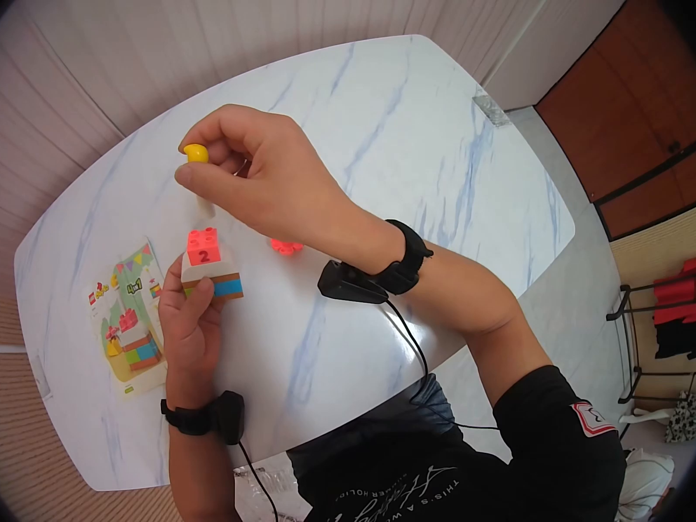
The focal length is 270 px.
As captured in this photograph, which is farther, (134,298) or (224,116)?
(134,298)

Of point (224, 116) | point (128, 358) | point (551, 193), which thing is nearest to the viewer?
point (224, 116)

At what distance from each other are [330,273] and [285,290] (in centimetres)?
10.3

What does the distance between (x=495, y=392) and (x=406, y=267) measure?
0.529 feet

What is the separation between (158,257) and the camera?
311mm

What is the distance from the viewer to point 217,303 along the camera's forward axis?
0.985ft

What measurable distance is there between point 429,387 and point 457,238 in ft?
0.91

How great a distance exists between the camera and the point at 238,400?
26.6cm

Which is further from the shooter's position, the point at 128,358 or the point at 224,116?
the point at 128,358

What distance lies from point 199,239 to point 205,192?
9.4 cm

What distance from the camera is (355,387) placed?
12.33 inches

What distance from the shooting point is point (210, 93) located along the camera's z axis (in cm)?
36.5

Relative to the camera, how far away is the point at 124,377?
26.8 cm

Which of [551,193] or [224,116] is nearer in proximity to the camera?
[224,116]

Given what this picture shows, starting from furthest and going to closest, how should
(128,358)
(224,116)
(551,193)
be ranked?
(551,193) > (128,358) > (224,116)

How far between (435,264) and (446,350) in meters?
0.17

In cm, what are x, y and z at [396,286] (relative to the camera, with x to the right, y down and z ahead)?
(4.0, 2.0, 21.7)

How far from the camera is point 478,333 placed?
0.857ft

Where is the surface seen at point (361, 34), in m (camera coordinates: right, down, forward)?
(0.041, -0.541, 0.469)

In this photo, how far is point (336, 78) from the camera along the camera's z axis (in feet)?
1.32

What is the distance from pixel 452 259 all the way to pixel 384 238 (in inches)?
3.46

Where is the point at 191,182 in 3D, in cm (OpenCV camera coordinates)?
(-10.4, -5.2, 15.0)

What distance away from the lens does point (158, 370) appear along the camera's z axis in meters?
0.28
